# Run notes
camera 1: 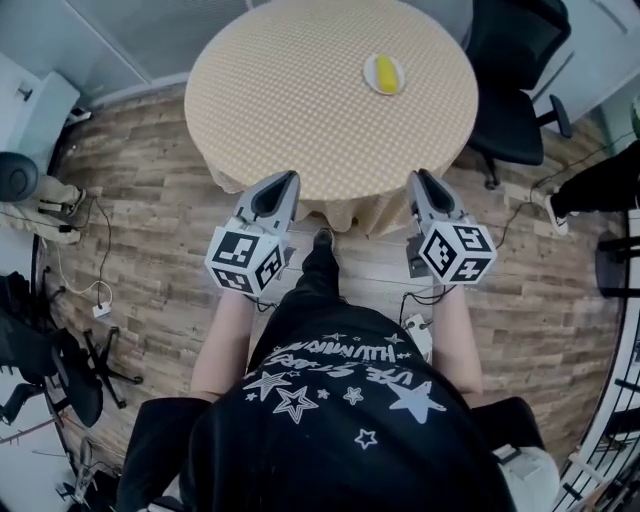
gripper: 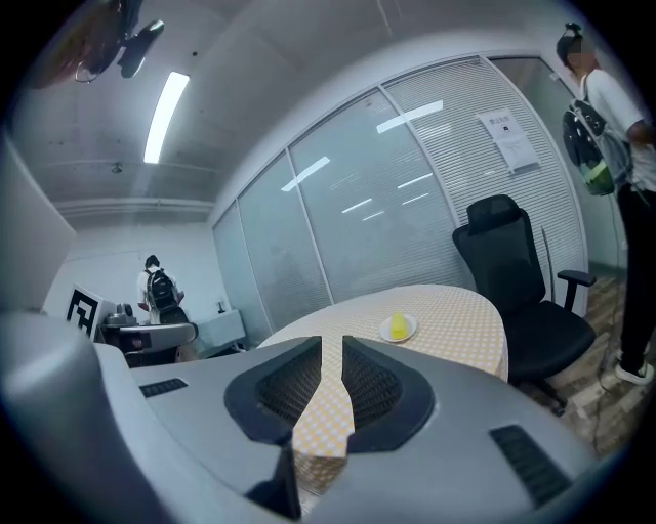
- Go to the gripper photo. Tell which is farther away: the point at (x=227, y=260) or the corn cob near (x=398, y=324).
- the point at (x=227, y=260)
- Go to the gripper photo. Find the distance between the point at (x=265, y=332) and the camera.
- approximately 1.968 m
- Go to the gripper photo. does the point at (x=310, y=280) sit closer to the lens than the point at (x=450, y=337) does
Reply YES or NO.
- NO
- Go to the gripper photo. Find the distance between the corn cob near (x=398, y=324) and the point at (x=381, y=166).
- approximately 1.079 m
